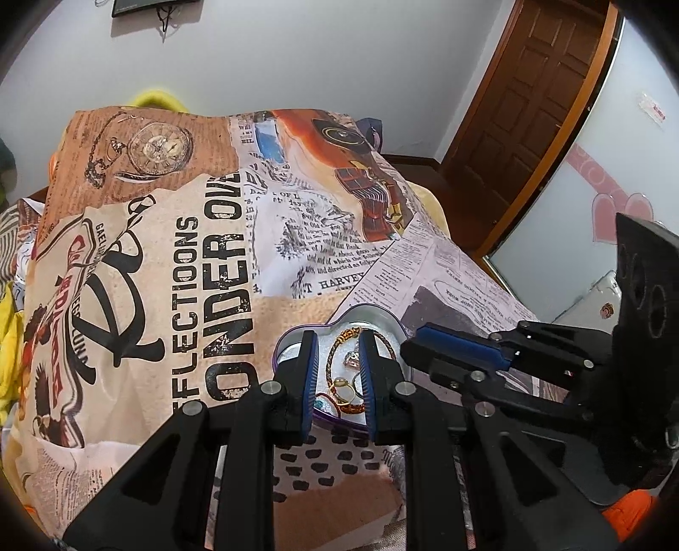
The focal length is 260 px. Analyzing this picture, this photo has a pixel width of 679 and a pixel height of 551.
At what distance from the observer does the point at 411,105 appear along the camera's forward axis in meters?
1.470

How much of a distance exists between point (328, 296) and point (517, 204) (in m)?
1.131

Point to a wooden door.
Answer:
[535,106]

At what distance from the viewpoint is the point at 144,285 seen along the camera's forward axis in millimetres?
177

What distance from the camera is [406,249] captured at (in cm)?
31.8

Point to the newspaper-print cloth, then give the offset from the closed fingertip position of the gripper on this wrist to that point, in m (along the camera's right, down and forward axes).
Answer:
[212,276], offset (-0.112, -0.032, 0.081)

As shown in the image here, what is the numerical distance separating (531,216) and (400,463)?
1.210 metres

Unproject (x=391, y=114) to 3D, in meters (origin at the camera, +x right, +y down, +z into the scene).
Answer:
(0.341, -1.054, 1.480)

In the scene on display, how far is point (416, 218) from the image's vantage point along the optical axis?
382 mm

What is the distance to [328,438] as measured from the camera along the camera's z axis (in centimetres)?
15.8

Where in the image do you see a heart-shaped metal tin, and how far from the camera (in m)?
(368, 308), 0.205 m

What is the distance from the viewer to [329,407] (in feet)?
0.504

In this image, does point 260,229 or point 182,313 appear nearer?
point 182,313

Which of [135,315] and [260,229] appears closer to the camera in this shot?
[135,315]

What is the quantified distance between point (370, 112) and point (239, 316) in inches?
63.77

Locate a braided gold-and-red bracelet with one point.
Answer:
[351, 409]

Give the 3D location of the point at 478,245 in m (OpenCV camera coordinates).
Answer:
(0.887, -0.180, 1.502)

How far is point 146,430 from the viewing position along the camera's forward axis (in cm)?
10.8

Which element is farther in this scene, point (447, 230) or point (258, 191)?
point (447, 230)

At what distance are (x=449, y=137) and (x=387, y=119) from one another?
678 millimetres

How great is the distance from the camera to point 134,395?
121 mm
